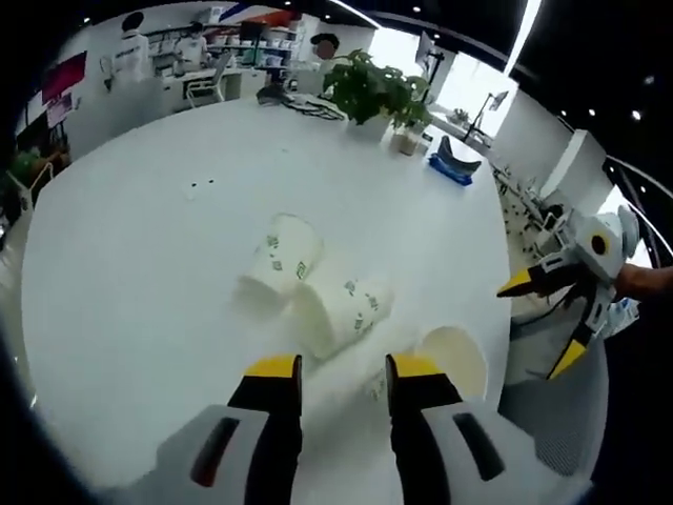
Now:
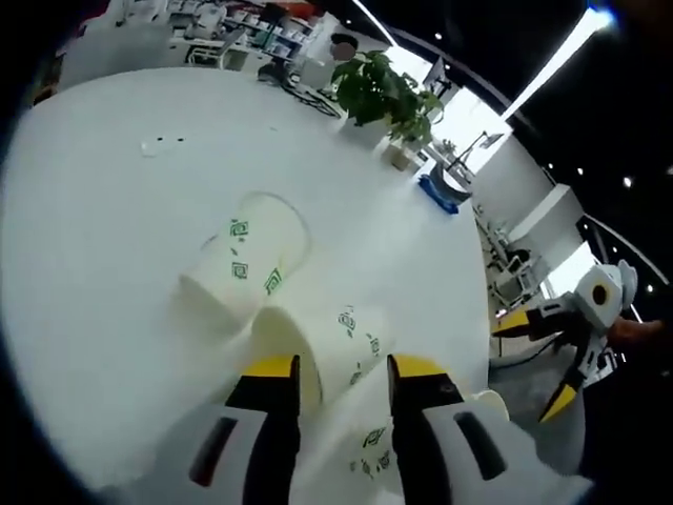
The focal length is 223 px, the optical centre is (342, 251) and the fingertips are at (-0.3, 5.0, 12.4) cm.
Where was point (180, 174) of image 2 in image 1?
[219, 208]
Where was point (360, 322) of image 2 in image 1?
[361, 287]
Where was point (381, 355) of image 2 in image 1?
[380, 311]
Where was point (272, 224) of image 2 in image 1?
[294, 233]
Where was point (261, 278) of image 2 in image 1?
[292, 268]
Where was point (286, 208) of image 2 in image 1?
[301, 223]
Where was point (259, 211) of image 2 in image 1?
[283, 228]
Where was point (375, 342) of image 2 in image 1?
[373, 299]
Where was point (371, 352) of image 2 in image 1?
[371, 307]
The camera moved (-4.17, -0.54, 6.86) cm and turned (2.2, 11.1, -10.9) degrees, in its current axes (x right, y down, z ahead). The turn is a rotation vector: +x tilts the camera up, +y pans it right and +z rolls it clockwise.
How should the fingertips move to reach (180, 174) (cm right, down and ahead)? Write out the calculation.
In image 1: (219, 208)
Lens distortion: too large to triangulate
Depth ~ 19.7 cm
Right of the camera ~ -18.8 cm
Down from the camera ~ -8.9 cm
Offset = (right, down, depth) - fingertips = (-18.8, -8.9, 19.7) - (-0.3, 5.0, 12.4) = (-18.5, -13.9, 7.3) cm
Between the fingers? no
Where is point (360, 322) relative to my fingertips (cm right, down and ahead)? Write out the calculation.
In image 1: (361, 287)
Lens distortion: small
With the camera's turn undone = (361, 287) rotated by (-2.2, -11.1, 10.9) degrees = (310, 295)
Parallax in x = 310 - 360 = -50 px
Pixels from centre = 310 - 342 = -32 px
Depth = (focal length * move right - pixels from centre * move ahead) / parallax = (223 * (-4.17) - (-32) * 6.86) / (-50) = (-929.91 - (-219.52)) / (-50) = -710.39 / (-50) = 14.2 cm
Right of the camera ~ 1.2 cm
Down from the camera ~ 4.7 cm
Offset = (right, down, depth) - fingertips = (1.2, 4.7, 14.2) - (-0.3, 5.0, 12.4) = (1.5, -0.3, 1.8) cm
Between the fingers? no
